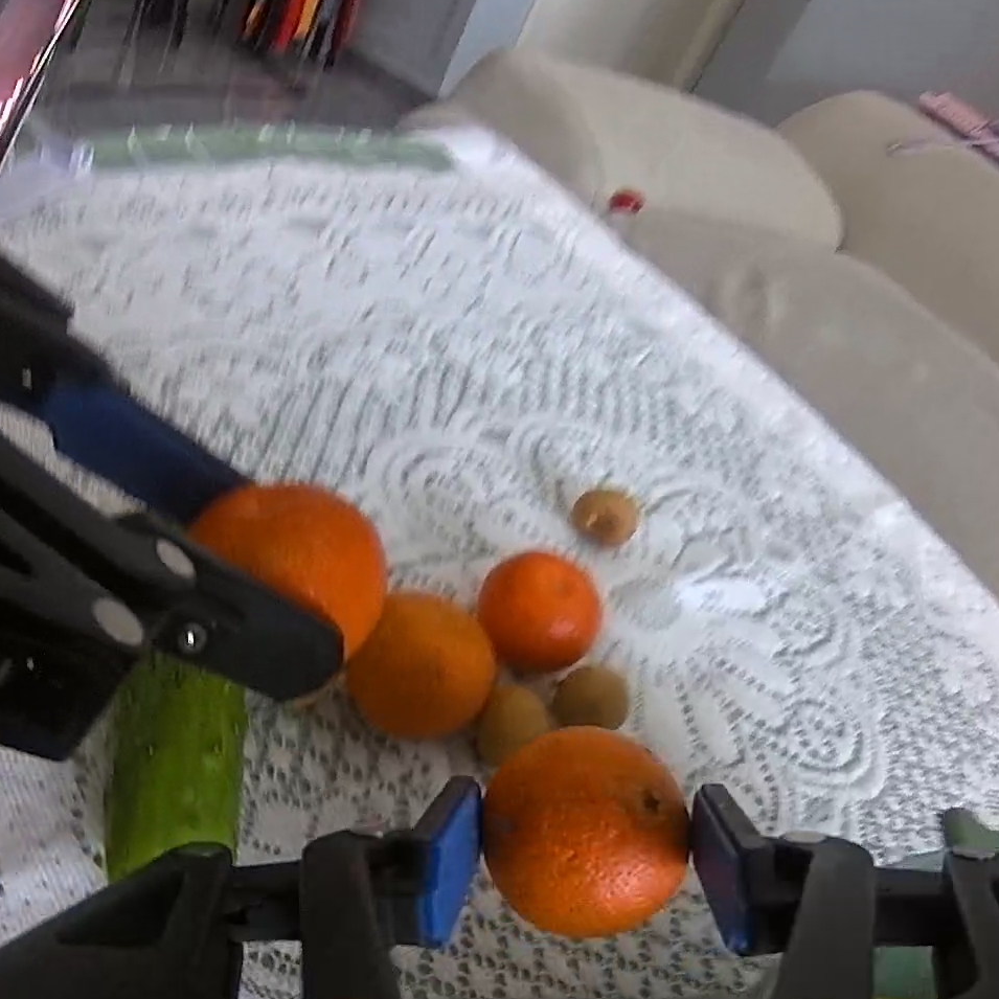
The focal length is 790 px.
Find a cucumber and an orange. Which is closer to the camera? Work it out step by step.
Cucumber: pixel (180, 724), depth ~ 17.4 cm
Orange: pixel (587, 823), depth ~ 13.3 cm
Compare the depths: 13.3 < 17.4
Closer: orange
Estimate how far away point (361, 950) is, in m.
0.07
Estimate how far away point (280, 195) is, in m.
0.45
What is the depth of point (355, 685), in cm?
22.2
